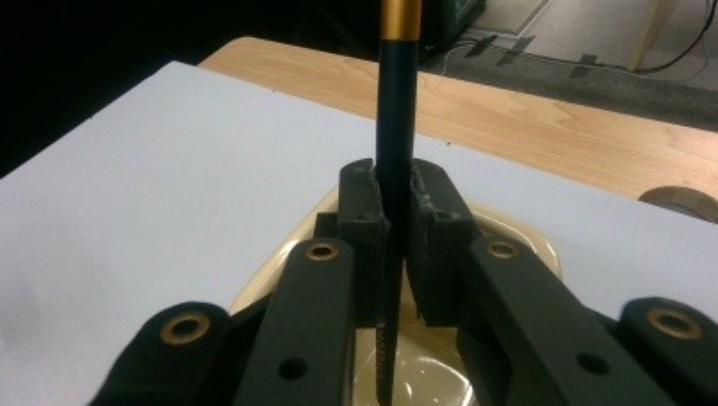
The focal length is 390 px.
Question: Quick one: depth of the dark pen at (396, 170)? Roughly is fine. Tell me briefly.
Answer: Roughly 100 mm.

Question: Depth to the spot at pixel (702, 180), please. Roughly is fine. Answer in a sentence.
Answer: It's 259 mm away.

Question: how much behind the spot at pixel (48, 269) is the spot at pixel (661, 38)
Roughly is fine. Tell me briefly.
Answer: 1094 mm farther.

Question: In this image, which is closer: the spot at pixel (617, 227) or the spot at pixel (610, 312)? Answer in a sentence.
Answer: The spot at pixel (610, 312) is nearer.

